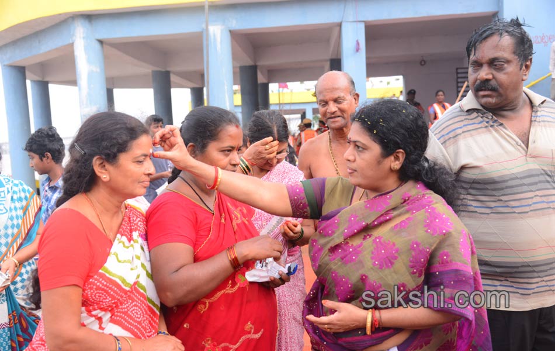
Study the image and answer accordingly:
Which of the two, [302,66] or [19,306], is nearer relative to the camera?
[19,306]

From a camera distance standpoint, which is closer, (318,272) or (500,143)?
(318,272)

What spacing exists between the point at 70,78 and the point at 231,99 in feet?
28.5

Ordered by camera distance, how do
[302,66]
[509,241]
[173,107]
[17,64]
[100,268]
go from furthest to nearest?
[173,107] → [302,66] → [17,64] → [509,241] → [100,268]

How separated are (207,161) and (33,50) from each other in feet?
32.2

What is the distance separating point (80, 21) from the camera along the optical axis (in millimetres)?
8523

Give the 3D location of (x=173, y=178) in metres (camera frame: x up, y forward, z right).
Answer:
(-0.02, 2.28, -0.53)

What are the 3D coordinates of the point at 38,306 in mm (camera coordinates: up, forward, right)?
(-683, 2332, -1246)

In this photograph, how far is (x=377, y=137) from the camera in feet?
5.69

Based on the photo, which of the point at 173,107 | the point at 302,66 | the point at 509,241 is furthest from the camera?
the point at 173,107

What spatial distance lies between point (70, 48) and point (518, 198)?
9.61 metres

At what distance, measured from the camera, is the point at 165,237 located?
1.80 m

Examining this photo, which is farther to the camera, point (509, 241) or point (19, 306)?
point (19, 306)

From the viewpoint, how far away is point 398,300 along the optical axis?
5.41ft

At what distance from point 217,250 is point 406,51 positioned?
435 inches

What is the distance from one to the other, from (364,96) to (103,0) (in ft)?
16.8

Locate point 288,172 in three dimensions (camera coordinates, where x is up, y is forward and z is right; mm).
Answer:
(21, 2961, 71)

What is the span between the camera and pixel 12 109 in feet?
36.8

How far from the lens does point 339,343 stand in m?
1.78

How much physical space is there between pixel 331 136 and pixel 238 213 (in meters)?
1.30

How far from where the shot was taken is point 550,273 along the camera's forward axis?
7.16 ft

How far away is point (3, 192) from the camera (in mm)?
2766

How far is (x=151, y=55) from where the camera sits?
39.0 feet
